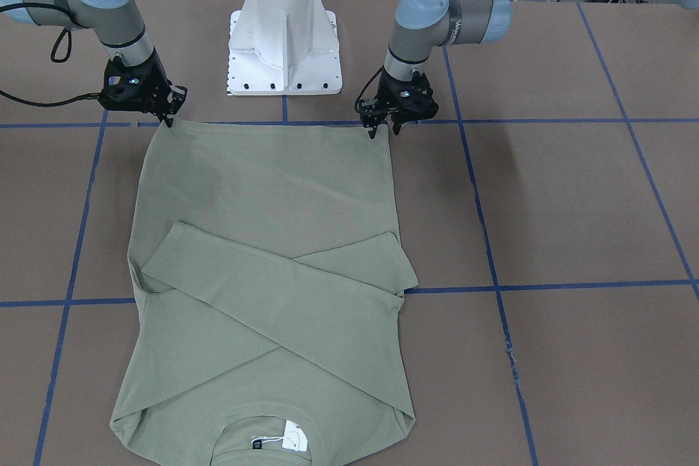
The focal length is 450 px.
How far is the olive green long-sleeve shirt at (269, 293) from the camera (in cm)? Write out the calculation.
Real size ≈ 51.0 cm
Endpoints: (130, 293), (408, 293)
Size in pixels = 408 − 130 = 278 px
Depth = focal length × real size / size in pixels = 450 × 51.0 / 278 = 82.6 cm
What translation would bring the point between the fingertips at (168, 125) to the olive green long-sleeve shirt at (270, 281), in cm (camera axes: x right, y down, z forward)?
21.8, 31.4, -7.8
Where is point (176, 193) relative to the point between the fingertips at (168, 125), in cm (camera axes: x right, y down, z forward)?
1.7, 14.1, -0.3
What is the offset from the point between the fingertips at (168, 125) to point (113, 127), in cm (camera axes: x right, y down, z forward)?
-13.8, -0.9, 5.4
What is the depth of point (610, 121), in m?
1.056
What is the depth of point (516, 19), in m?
1.180
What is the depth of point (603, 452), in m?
0.749
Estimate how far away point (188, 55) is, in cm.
107.0
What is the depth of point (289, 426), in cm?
73.7
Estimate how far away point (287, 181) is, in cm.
92.9
